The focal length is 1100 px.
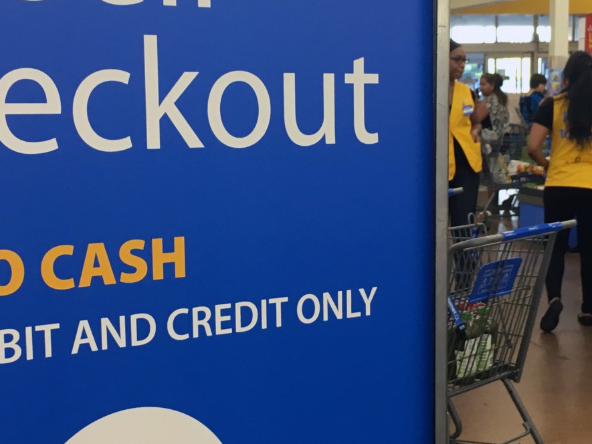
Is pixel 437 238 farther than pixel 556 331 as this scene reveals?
No

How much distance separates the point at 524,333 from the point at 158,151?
2.31 meters

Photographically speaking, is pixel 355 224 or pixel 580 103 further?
pixel 580 103

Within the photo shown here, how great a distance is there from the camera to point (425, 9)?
5.09 ft

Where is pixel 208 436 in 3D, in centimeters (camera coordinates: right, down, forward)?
(-12, 29, 150)

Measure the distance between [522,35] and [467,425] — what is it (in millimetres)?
21379

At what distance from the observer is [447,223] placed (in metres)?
1.58

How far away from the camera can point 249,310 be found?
4.93 ft

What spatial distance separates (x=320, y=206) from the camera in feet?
4.98

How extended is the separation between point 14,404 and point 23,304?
0.41 ft

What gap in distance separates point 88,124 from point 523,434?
2.47 m

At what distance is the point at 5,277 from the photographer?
1.35 m

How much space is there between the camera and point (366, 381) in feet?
5.21

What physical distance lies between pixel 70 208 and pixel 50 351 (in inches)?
7.1

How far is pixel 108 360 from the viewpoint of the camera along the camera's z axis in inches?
56.3

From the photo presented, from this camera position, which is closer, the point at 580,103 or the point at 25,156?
the point at 25,156

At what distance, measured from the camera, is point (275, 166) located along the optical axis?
1.49 metres

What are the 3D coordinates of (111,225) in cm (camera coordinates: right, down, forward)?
(-23, 0, 141)

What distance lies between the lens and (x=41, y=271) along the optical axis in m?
1.37

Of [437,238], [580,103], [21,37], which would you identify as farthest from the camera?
[580,103]

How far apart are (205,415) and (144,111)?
42 cm

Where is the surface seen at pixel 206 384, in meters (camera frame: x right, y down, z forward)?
(-0.12, 0.22, 1.49)

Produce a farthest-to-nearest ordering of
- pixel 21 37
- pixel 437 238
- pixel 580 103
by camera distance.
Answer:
1. pixel 580 103
2. pixel 437 238
3. pixel 21 37
